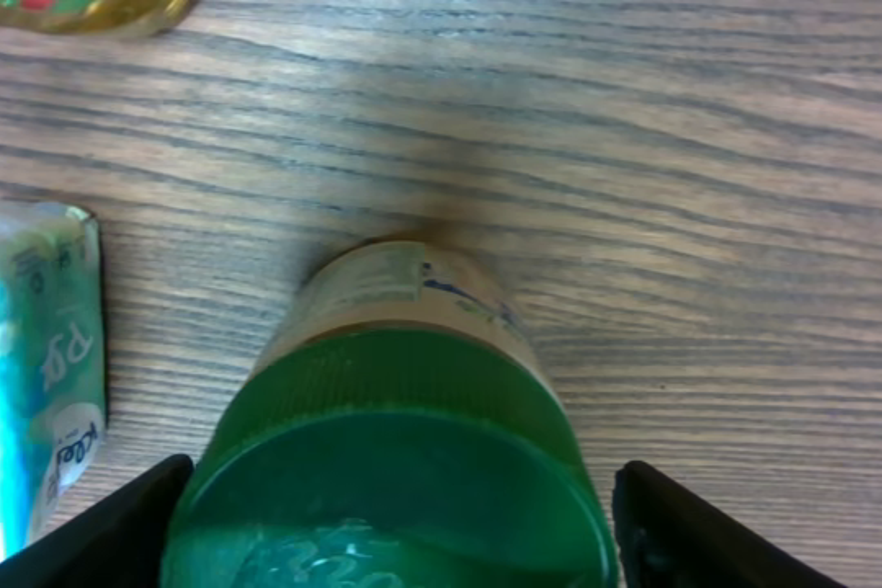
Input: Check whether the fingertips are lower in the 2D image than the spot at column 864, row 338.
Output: Yes.
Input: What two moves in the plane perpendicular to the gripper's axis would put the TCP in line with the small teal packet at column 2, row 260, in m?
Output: The gripper should go 0.083 metres left and 0.033 metres up.
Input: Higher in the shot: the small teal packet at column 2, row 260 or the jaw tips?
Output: The small teal packet at column 2, row 260 is higher in the shot.
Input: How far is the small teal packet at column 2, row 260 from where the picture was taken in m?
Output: It's roughly 0.104 metres from the lens.
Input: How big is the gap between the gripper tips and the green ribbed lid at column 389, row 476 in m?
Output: Approximately 0.025 metres.
